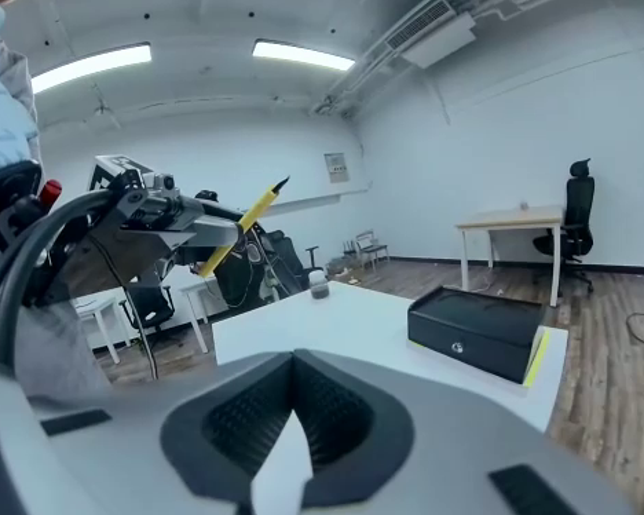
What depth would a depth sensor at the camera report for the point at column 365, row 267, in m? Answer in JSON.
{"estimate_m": 3.63}
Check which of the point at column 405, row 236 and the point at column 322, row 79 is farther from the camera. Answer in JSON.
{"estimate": "point at column 405, row 236"}
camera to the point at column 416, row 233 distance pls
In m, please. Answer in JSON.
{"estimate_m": 3.29}
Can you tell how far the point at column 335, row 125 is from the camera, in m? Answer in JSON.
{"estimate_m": 3.43}
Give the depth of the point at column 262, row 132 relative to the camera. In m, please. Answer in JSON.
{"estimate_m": 2.76}
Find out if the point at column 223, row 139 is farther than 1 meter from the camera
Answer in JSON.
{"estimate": true}
